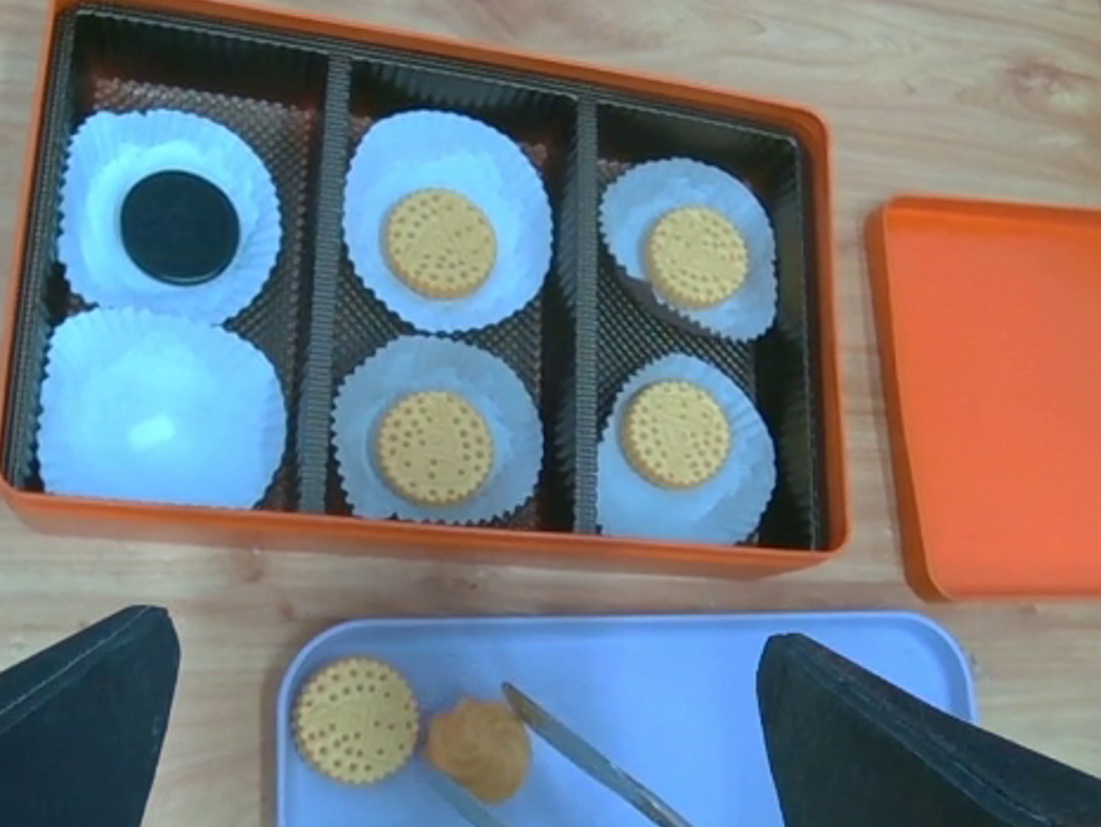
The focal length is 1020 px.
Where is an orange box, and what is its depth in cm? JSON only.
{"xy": [291, 74], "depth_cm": 41.0}
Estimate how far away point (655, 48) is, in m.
0.49
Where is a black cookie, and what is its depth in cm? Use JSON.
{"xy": [180, 223], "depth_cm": 40.4}
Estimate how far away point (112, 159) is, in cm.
39.7
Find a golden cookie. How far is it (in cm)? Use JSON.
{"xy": [695, 246], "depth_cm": 45.8}
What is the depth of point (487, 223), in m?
0.44
